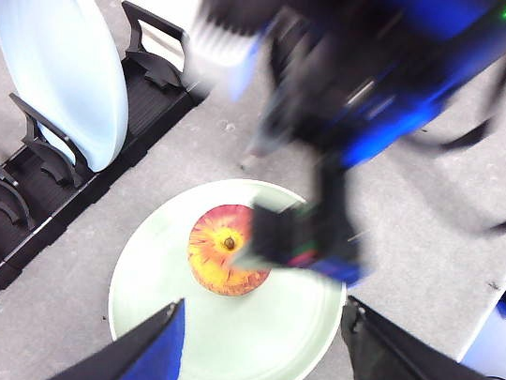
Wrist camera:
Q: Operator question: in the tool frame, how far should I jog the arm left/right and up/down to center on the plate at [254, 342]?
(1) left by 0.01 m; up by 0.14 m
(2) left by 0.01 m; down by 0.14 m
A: 2
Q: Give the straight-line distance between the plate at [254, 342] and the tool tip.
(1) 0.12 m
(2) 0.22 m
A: 2
